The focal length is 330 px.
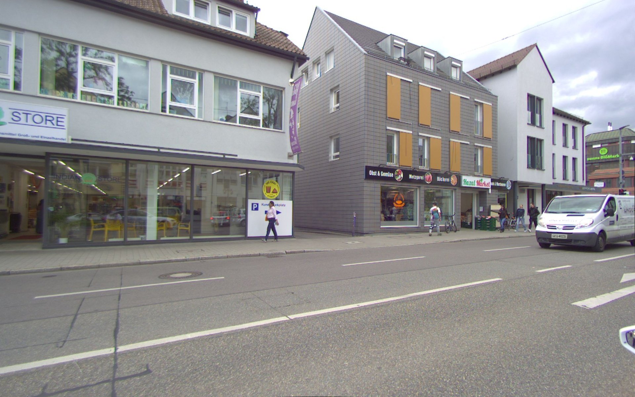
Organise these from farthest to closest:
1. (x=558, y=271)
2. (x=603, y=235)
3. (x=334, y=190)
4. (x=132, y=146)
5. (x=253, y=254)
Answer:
(x=334, y=190), (x=603, y=235), (x=132, y=146), (x=253, y=254), (x=558, y=271)

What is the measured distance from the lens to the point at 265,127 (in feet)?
46.7

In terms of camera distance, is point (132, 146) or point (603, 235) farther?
point (603, 235)

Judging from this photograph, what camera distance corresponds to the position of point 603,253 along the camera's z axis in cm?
960

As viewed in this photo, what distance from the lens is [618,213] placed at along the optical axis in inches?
472

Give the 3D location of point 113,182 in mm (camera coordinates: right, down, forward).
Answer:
(-7220, -606, 11391)

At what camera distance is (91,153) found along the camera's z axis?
11010 millimetres

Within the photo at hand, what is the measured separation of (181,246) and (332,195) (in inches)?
383

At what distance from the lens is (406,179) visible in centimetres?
1805

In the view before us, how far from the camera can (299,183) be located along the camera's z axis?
22.4 meters

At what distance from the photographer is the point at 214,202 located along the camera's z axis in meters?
17.0

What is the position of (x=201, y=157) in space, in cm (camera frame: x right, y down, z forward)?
(-427, -150, 1177)

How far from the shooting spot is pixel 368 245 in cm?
1231

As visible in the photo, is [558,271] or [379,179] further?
[379,179]

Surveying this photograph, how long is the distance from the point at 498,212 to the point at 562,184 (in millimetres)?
16311

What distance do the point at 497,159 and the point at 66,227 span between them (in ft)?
87.4

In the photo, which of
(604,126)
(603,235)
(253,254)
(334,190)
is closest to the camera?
(253,254)

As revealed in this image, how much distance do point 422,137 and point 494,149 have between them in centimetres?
967

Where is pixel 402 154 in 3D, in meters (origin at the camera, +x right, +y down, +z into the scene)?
(4.60, -2.49, 18.02)

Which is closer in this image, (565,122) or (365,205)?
(365,205)

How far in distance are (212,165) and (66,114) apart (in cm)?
520

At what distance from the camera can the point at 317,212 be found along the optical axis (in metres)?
20.3

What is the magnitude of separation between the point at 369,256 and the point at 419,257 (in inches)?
54.9
